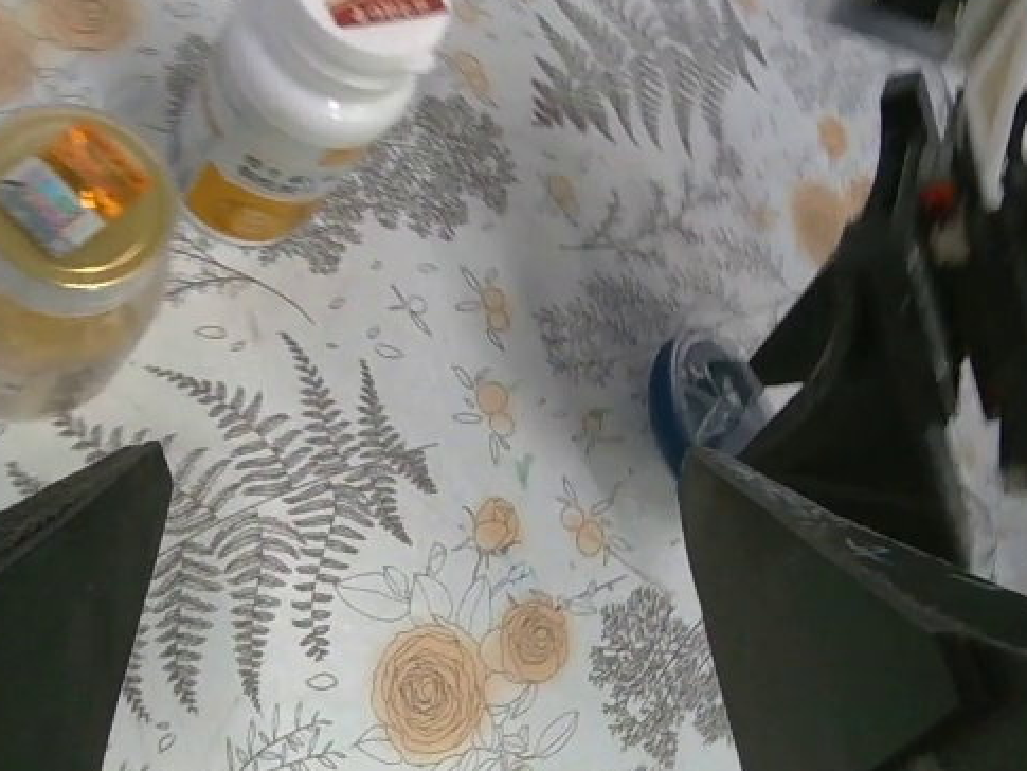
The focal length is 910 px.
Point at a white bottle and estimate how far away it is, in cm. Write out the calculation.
Location: (337, 22)
Edge pixels: (231, 15), (371, 144)
Size in the image = sqrt((371 - 231)**2 + (144 - 15)**2) = 190 px
Physical size ~ 4.5 cm
Distance = focal length * physical size / size in the image = 910 * 4.5 / 190 = 21.6 cm
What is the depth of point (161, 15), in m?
0.30
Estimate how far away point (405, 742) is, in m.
0.27
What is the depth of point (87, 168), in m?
0.18
